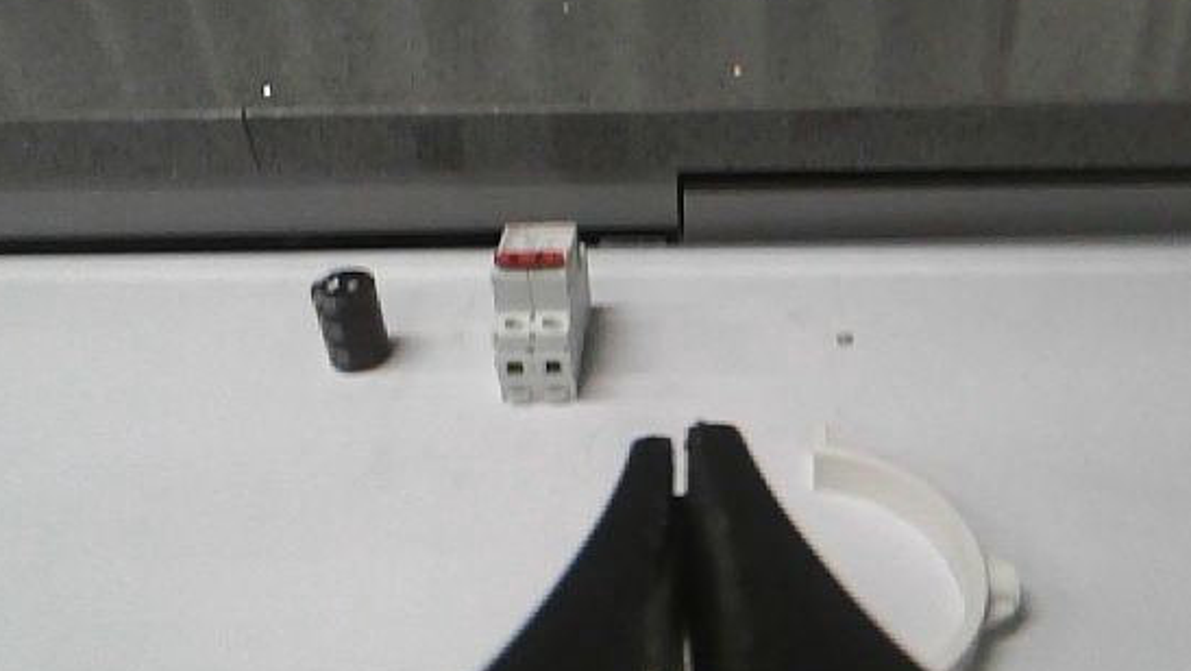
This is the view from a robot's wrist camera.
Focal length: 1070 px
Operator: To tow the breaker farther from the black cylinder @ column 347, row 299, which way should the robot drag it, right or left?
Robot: Right.
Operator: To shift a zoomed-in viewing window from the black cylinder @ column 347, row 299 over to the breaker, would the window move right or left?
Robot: Right.
